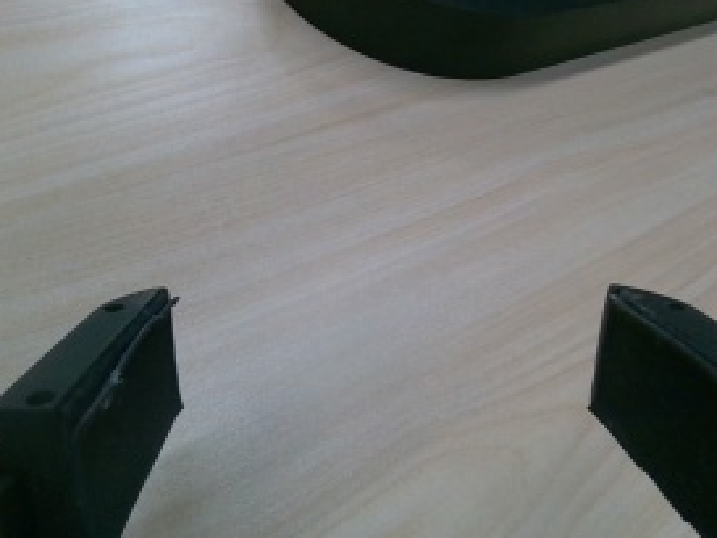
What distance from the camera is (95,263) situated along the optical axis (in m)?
0.15

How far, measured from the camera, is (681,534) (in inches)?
6.02

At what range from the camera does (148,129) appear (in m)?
0.18

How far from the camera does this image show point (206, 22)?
0.690 ft

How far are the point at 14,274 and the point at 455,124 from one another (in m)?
0.15

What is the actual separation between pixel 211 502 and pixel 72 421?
7.6 centimetres

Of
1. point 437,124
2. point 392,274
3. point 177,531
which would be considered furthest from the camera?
point 437,124

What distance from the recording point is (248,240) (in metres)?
0.17

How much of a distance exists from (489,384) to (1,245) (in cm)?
13.8

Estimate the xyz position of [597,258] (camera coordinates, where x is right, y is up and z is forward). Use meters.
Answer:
(0.081, 0.003, 0.197)

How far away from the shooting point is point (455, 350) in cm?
16.5

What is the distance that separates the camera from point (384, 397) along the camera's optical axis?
5.99 inches

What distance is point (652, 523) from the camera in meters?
0.15

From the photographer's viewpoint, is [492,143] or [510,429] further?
[492,143]

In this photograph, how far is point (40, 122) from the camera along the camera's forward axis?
17.0 centimetres

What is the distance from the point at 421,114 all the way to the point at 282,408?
0.404ft

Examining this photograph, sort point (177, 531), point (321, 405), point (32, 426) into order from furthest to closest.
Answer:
1. point (321, 405)
2. point (177, 531)
3. point (32, 426)

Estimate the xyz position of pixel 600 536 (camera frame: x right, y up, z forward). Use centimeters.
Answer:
(6.2, -6.9, 14.7)

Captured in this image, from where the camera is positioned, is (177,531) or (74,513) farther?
(177,531)

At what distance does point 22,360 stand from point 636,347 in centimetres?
13.2

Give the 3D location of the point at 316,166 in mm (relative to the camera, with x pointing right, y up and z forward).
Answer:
(-14, 33, 187)

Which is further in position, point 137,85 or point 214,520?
point 137,85

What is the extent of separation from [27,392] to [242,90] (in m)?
0.15
